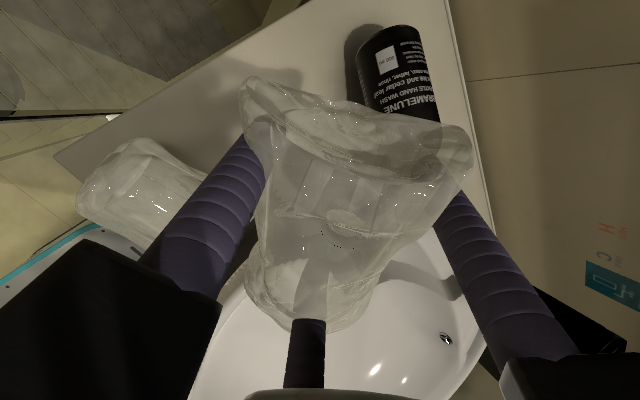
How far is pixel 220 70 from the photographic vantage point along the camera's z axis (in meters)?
0.234

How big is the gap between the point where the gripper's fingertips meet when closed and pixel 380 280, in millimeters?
360

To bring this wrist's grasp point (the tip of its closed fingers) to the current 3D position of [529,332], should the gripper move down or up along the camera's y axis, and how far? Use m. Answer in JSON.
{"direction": "down", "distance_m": 0.038}

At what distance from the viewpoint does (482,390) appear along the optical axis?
0.560 meters

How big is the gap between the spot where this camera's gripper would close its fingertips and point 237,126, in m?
0.164

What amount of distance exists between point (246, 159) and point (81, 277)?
0.165 feet

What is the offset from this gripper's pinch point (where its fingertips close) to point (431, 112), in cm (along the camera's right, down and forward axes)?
(9.2, -7.2, 8.4)

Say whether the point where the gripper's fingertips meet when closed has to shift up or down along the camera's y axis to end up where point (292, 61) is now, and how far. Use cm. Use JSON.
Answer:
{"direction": "up", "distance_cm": 13.4}

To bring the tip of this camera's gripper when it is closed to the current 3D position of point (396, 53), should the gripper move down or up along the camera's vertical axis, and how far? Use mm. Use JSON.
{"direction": "up", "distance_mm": 123}

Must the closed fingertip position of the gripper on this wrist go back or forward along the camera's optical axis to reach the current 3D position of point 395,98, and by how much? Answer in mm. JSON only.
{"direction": "forward", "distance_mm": 83}

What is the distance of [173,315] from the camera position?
1.53 inches

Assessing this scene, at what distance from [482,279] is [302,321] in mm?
80

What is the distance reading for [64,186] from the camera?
86.3 cm

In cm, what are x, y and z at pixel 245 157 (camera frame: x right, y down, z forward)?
(-2.4, -1.4, 7.9)

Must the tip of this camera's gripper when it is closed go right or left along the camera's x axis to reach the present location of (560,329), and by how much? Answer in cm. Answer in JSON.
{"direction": "right", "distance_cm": 4.5}

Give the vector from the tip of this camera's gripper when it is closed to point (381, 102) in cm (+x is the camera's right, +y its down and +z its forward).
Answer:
(4.8, -8.3, 9.1)

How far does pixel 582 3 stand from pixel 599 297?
384 millimetres

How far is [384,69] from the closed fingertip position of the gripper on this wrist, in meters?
0.147

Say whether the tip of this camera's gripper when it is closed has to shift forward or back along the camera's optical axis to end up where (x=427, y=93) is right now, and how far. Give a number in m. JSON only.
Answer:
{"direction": "forward", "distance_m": 0.084}

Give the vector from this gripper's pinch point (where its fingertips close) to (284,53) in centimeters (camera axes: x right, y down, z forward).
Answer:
(-4.6, -13.9, 10.7)
